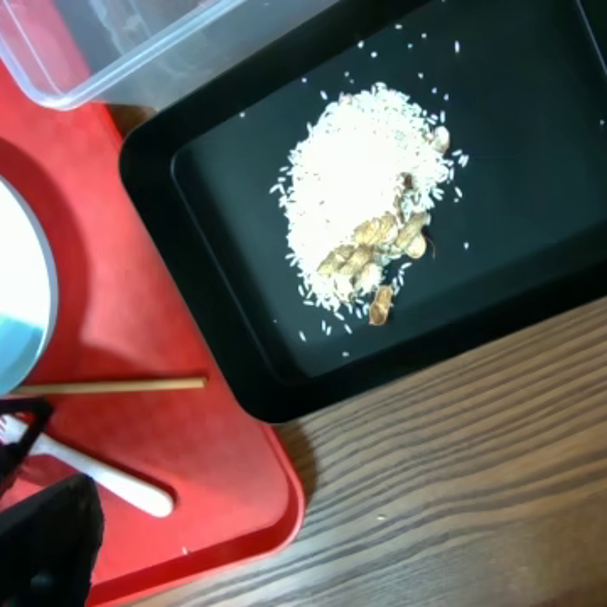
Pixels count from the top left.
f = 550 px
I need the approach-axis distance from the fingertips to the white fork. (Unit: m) ~0.225 m
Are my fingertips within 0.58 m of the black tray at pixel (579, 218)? Yes
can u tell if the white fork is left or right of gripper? Left
